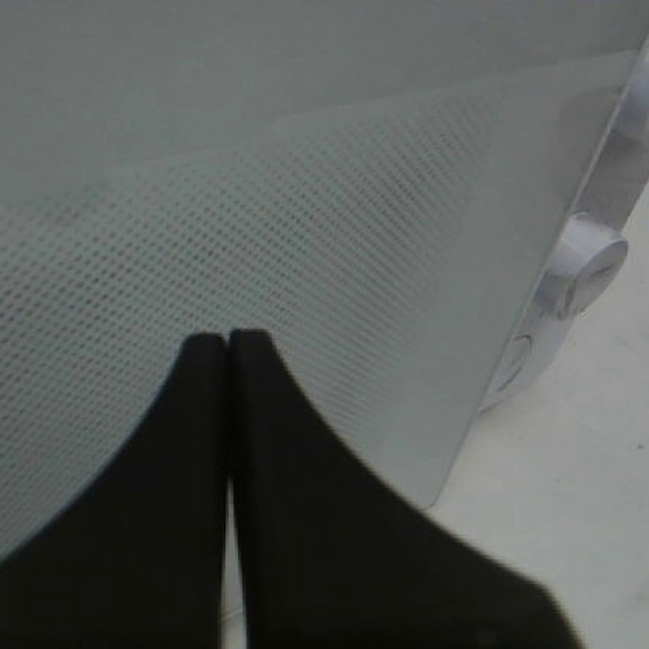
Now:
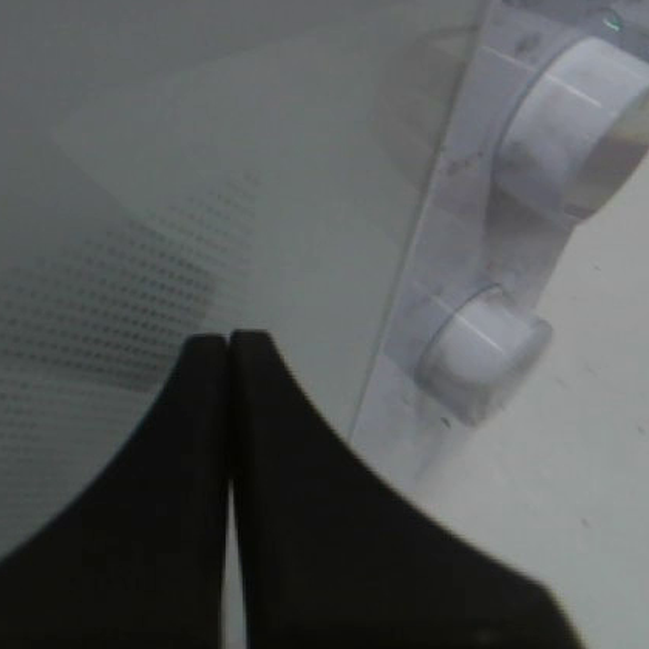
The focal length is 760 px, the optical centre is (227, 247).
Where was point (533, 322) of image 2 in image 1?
[615, 237]
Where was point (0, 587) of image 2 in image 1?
on the gripper
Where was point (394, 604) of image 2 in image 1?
on the gripper
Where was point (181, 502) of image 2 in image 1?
on the gripper
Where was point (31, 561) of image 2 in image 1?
on the gripper
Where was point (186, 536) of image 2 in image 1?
on the gripper
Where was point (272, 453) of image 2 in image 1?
on the gripper
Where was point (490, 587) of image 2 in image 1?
on the gripper
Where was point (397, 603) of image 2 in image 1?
on the gripper
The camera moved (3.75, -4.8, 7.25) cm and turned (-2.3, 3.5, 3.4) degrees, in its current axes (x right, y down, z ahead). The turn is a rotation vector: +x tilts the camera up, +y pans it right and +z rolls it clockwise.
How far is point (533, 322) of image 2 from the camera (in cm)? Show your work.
In image 1: (615, 237)
Lens distortion: small
Corrected for the turn = (615, 237) rotated by (2.3, -3.5, -3.4) degrees = (557, 186)
Disparity in y = 186 - 322 = -136 px
Pixels from centre = 186 - 247 = -61 px
Depth = (focal length × move down - pixels from centre × move ahead) / disparity = (760 × (-4.8) - (-61) × 7.25) / (-136) = (-3648 - (-442.25)) / (-136) = -3205.75 / (-136) = 23.6 cm
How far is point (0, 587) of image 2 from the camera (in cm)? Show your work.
In image 1: it moves with the camera, so can't triangulate
Depth by eye ≈ 5.8 cm
